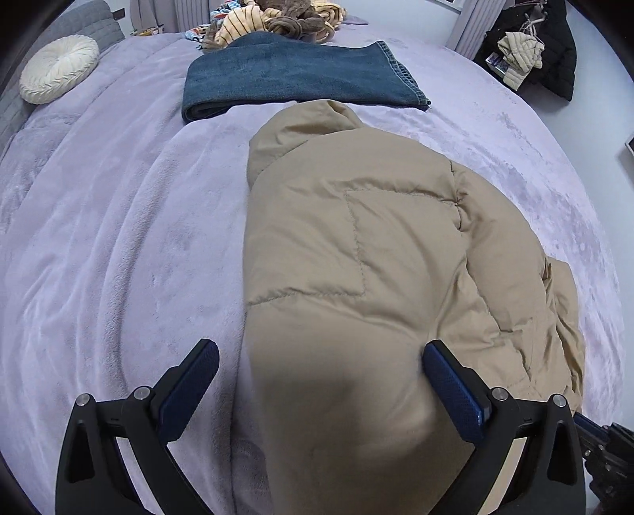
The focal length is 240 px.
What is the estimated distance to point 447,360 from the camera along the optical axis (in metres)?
0.085

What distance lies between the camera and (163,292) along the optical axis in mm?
189

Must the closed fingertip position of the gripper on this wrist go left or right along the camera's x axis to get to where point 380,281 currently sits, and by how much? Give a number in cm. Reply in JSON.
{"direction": "right", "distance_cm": 2.7}

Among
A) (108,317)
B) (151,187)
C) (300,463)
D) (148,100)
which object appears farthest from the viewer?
(148,100)

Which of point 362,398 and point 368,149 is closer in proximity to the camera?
point 362,398

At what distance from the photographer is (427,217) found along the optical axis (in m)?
0.118

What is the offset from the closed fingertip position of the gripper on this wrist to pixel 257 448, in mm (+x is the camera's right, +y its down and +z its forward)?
(-44, 100, 13)

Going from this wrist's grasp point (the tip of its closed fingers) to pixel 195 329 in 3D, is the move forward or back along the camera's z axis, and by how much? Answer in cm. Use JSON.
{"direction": "forward", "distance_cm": 4.5}

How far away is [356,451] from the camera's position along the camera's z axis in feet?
0.261

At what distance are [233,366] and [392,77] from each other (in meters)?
0.543

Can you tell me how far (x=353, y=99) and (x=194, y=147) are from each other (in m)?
0.273

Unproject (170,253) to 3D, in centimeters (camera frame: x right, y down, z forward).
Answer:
(-14.1, -1.5, 20.5)

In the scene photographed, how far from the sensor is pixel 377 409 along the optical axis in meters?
0.085

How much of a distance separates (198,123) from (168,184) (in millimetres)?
131

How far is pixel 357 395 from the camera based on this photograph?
3.45 inches

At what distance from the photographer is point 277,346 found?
0.100 m

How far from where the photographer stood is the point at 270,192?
13.5 centimetres

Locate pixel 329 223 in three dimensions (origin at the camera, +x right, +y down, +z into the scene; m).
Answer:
(0.006, -0.021, 0.114)

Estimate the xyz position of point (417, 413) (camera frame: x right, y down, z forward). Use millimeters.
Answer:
(43, 61, 84)

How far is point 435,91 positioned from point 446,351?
63.2cm

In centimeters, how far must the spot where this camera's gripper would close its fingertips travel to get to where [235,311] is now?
8.0

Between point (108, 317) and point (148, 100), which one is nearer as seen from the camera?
point (108, 317)

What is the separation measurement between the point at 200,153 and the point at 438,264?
29.2 cm

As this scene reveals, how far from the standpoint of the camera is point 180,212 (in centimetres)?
22.3

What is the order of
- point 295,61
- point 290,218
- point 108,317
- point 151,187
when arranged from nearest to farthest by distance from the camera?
point 290,218 → point 108,317 → point 151,187 → point 295,61

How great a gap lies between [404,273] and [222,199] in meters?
0.199

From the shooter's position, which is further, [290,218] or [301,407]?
[290,218]
